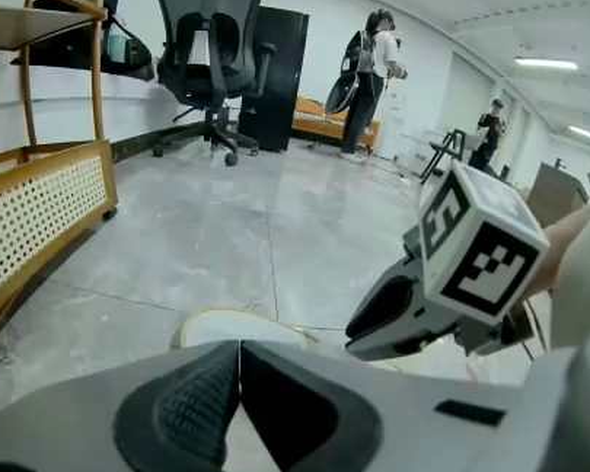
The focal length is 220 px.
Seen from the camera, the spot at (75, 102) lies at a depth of 16.1 inches.
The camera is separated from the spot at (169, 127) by 50.7 inches.
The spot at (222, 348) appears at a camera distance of 3.5 inches.
